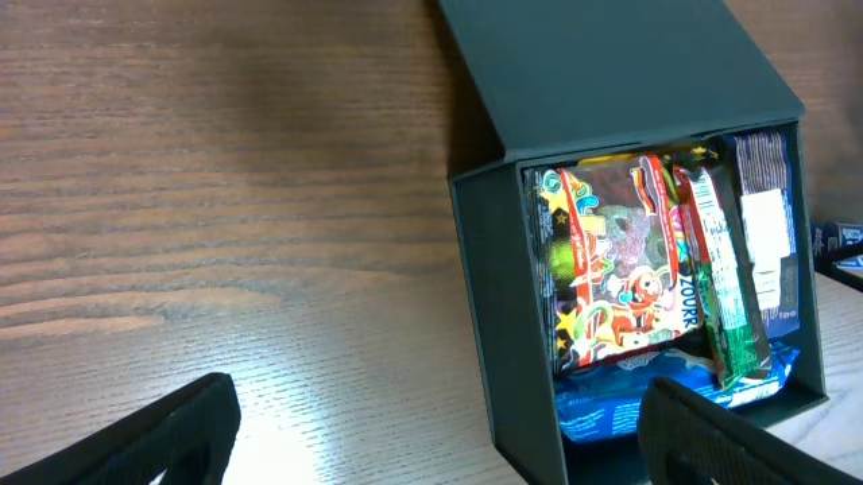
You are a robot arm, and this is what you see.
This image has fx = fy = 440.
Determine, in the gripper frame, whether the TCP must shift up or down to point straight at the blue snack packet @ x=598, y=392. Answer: down
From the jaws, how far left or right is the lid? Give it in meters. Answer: right 0.092
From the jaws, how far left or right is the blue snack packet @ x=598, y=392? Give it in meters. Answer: right 0.091
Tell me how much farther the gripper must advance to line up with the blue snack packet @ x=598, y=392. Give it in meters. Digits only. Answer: 0.110
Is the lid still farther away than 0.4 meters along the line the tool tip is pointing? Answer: no
